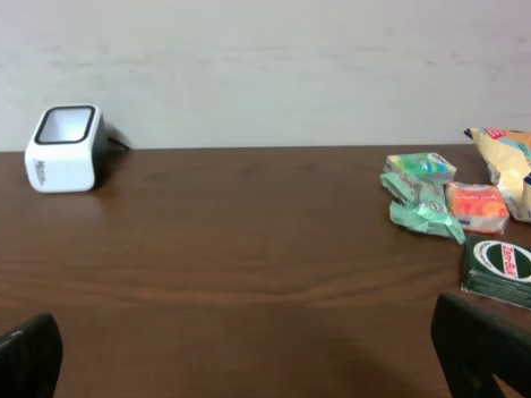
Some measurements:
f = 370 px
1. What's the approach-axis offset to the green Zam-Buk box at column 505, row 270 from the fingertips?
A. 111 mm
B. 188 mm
B.
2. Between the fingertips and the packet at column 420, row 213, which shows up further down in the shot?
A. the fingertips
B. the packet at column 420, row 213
A.
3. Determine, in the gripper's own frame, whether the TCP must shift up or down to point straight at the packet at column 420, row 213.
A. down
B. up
A.
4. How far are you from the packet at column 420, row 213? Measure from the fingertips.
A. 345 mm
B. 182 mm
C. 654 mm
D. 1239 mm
A.
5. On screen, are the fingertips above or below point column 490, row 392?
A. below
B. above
B.
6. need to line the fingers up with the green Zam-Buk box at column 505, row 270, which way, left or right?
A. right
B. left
A.
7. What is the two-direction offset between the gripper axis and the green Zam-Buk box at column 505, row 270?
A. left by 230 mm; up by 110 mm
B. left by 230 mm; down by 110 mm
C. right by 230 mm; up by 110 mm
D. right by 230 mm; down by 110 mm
D.
